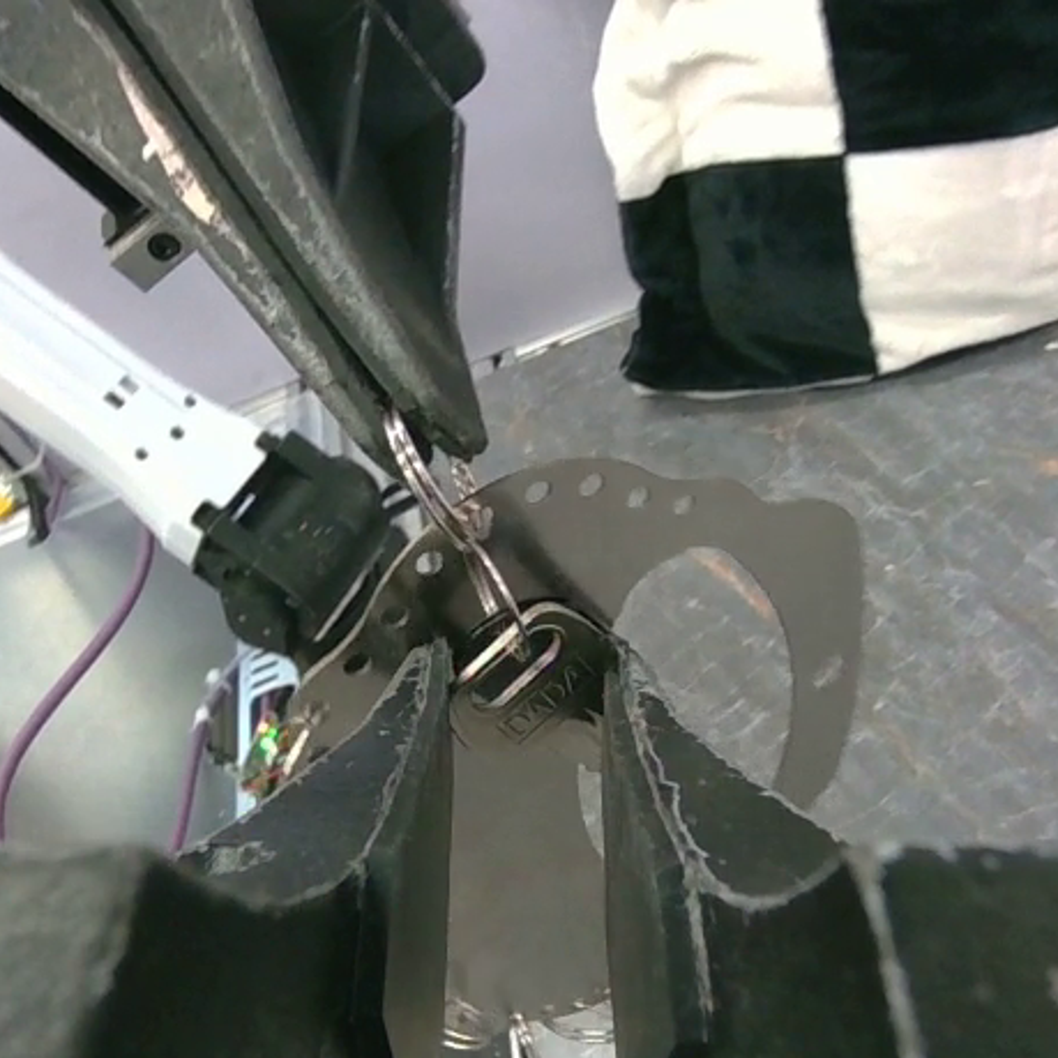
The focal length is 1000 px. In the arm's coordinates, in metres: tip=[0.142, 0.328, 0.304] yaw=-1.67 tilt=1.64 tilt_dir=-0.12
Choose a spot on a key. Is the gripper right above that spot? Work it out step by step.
Key: pixel (533, 678)
Where the gripper would land: (530, 668)
Error right in the image ≈ 0.001 m
Error up in the image ≈ -0.005 m
Image right, in the arm's axes = (cos(yaw), sin(yaw)) = (cos(-1.67), sin(-1.67)) = (-0.099, -0.995)
Image up, in the arm's axes = (-sin(yaw), cos(yaw)) = (0.995, -0.099)
Move = error right · image right + error up · image up = 0.001 · (-0.099, -0.995) + (-0.005) · (0.995, -0.099) = (-0.005, -0.001) m
New position = tip + move = (0.142, 0.328) + (-0.005, -0.001) = (0.137, 0.327) m
Distance to move = √((-0.005)² + (-0.001)²) = 0.005 m
Lined up (within 0.02 m)? 0.005 < 0.02, so yes
